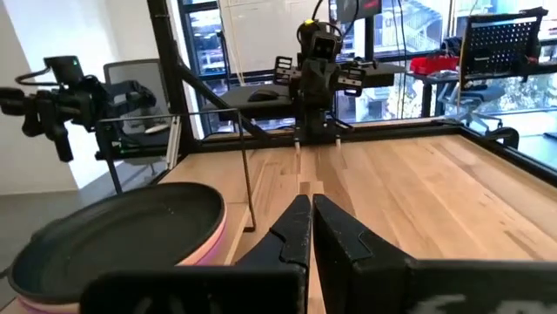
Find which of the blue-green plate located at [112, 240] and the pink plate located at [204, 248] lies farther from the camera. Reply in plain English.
The blue-green plate is the more distant one.
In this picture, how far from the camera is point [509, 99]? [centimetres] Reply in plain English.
I'd say 313.5 cm.
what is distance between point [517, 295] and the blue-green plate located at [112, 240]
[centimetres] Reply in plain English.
Roughly 36.8 cm in a straight line.
